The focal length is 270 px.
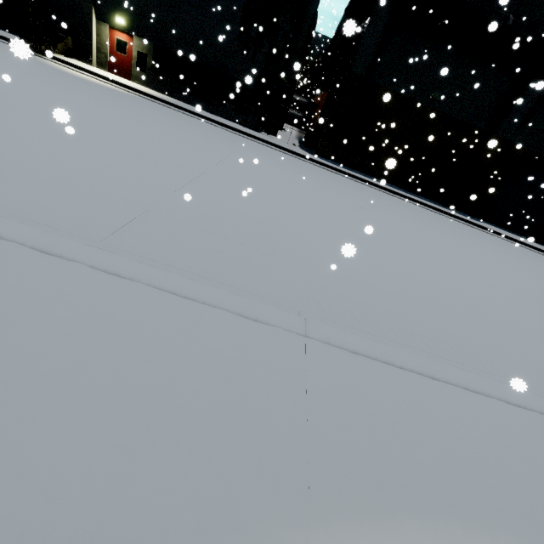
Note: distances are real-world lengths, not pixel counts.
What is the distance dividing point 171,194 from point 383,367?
17.5 feet

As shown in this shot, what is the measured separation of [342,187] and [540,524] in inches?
518

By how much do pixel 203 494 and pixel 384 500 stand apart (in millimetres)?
1383

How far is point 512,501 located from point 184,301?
11.9 ft

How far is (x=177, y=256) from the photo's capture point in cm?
419

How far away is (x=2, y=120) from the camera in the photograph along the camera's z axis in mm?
6199

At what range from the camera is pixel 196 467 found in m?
1.84

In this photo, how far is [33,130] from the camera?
632cm

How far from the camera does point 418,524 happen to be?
6.64 feet

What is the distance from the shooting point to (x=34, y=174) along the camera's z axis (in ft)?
15.6

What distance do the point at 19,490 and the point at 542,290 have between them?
14.7 m

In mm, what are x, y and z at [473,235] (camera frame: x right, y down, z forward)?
(11434, -2094, 15406)

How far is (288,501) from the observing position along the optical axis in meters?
1.86

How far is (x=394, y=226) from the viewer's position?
1066 centimetres

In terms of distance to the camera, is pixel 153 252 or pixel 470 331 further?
pixel 470 331

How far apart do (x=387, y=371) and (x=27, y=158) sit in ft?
23.4

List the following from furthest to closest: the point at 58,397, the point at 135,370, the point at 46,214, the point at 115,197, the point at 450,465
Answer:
the point at 115,197
the point at 46,214
the point at 450,465
the point at 135,370
the point at 58,397

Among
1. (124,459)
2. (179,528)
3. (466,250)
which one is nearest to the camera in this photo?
(179,528)

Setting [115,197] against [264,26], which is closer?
[115,197]

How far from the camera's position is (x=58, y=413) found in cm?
183

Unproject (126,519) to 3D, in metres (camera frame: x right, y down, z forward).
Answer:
(-0.82, 1.40, 1.53)

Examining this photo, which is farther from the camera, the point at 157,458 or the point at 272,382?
the point at 272,382

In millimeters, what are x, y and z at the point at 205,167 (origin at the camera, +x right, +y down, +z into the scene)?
(-2085, -3254, 8500)
